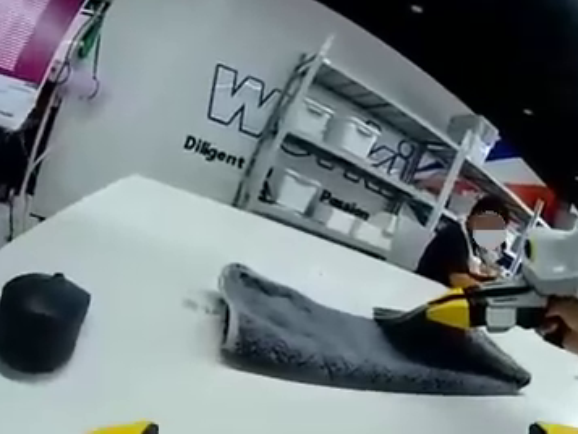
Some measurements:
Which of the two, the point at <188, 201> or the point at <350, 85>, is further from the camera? The point at <350, 85>
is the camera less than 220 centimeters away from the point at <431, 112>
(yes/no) No
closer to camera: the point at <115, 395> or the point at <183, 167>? The point at <115, 395>
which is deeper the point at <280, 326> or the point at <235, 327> The point at <280, 326>
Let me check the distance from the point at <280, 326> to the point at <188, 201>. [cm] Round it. About 70 centimeters
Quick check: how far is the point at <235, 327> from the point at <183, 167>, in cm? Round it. About 253 centimeters
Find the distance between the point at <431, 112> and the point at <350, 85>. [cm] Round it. About 132 centimeters
